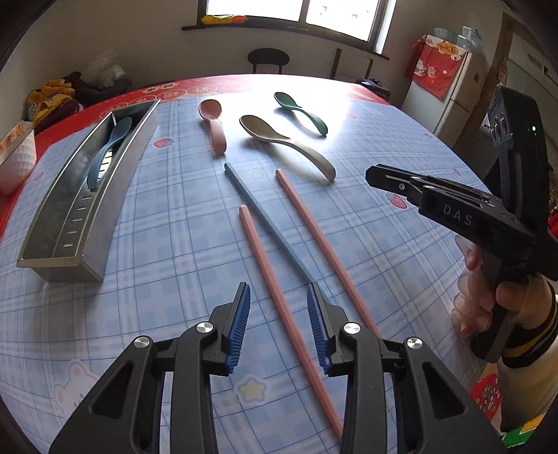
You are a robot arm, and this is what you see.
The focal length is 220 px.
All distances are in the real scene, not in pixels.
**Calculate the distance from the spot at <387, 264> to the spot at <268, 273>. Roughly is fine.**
Approx. 11cm

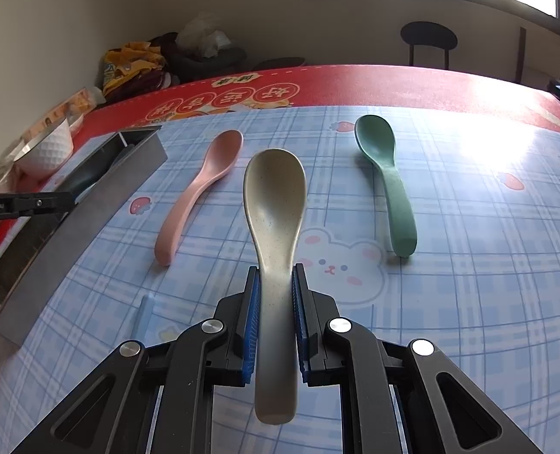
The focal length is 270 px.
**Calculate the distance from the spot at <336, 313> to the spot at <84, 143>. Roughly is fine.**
Approx. 57cm

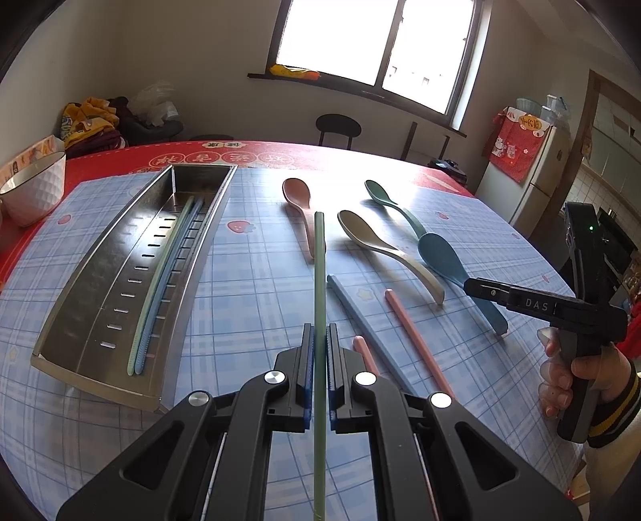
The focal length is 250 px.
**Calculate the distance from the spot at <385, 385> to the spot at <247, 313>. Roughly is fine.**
Approx. 12cm

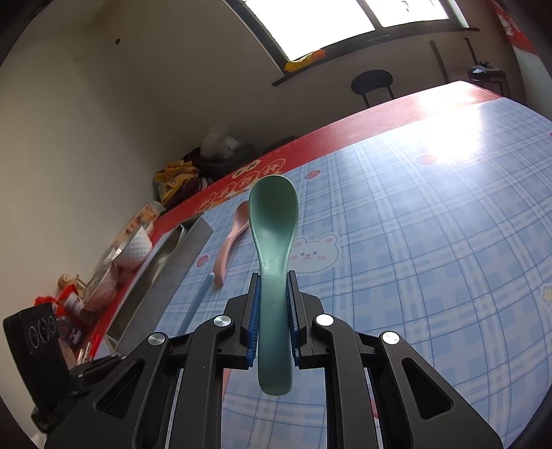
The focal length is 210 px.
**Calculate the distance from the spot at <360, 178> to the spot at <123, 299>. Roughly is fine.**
Approx. 58cm

